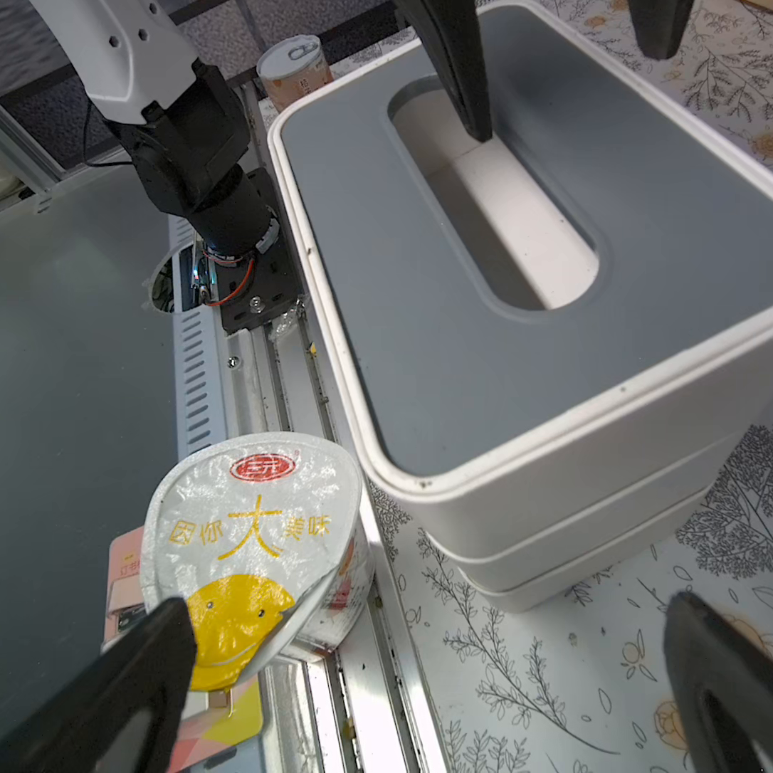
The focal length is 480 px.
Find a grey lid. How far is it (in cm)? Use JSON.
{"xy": [471, 368], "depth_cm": 11.8}
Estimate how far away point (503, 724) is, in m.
0.225
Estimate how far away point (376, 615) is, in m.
0.264
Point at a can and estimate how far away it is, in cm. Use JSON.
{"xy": [291, 68], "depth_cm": 50.9}
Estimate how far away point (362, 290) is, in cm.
14.1
